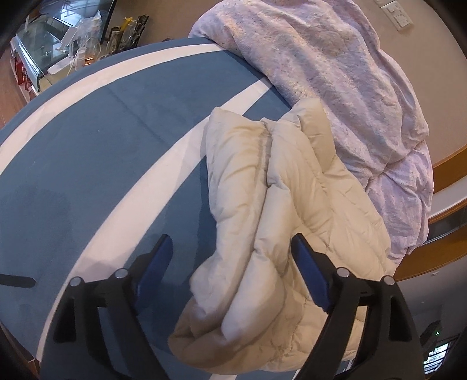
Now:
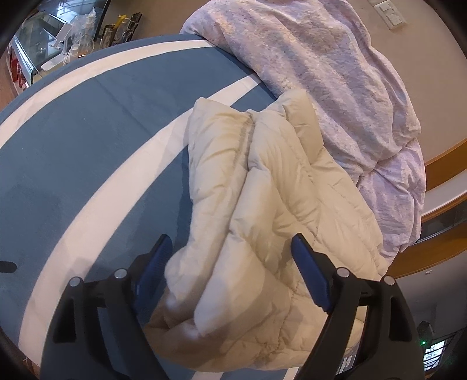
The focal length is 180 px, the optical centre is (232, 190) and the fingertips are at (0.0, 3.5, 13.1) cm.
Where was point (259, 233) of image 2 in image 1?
[281, 251]
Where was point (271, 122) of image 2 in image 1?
[288, 135]
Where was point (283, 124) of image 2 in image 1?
[299, 136]
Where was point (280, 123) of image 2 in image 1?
[296, 136]
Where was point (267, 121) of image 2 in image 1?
[284, 134]
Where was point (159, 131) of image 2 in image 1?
[176, 143]
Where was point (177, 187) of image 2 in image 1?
[196, 200]
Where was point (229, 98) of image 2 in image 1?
[243, 105]
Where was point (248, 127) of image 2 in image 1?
[264, 139]
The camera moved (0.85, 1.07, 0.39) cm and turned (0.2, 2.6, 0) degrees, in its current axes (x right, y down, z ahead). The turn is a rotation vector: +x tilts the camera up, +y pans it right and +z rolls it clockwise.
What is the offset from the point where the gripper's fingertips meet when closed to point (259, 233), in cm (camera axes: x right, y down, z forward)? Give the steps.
Match in image 1: (281, 251)
Lens distortion: too large to triangulate
Estimated depth ≈ 8.9 cm
Right of the camera = (x − centre x) × depth ÷ focal length = (259 − 232) × 8.9 ÷ 180 = 1.3 cm
Down from the camera = (y − centre y) × depth ÷ focal length = (233 − 190) × 8.9 ÷ 180 = 2.1 cm
Offset = (right, down, depth) − fingertips = (1.3, 2.1, 8.9) − (0.0, 3.5, 13.1) = (1.3, -1.4, -4.2) cm
If I closed now, would that point be between the fingertips? no
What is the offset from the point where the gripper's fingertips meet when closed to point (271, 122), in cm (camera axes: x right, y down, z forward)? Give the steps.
Match in image 1: (288, 135)
Lens distortion: too large to triangulate
Estimated depth ≈ 13.7 cm
Right of the camera ≈ 3.2 cm
Down from the camera ≈ -5.5 cm
Offset = (right, down, depth) − fingertips = (3.2, -5.5, 13.7) − (0.0, 3.5, 13.1) = (3.2, -9.0, 0.6) cm
If I closed now, would that point be between the fingertips? no
